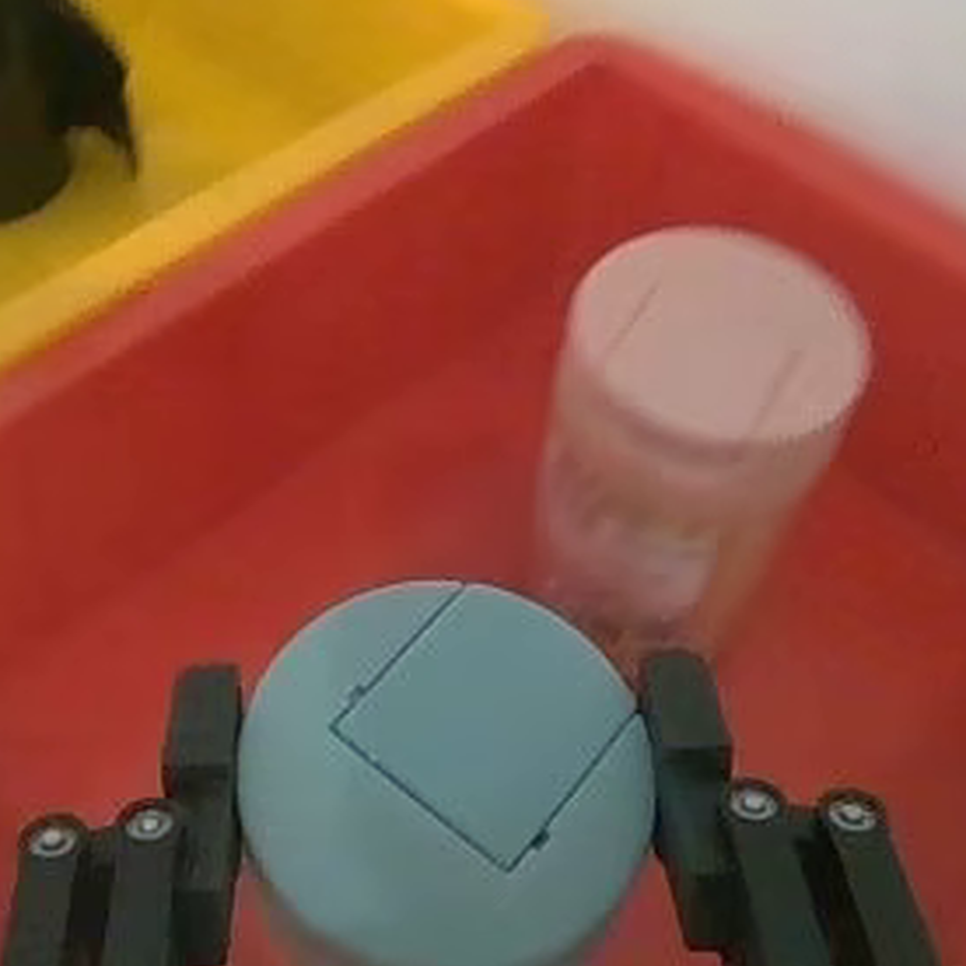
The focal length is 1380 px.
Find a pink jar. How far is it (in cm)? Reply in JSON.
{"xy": [712, 355], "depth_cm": 22.8}
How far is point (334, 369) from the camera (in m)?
0.291
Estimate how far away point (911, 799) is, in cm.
26.3
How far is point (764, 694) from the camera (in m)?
0.276
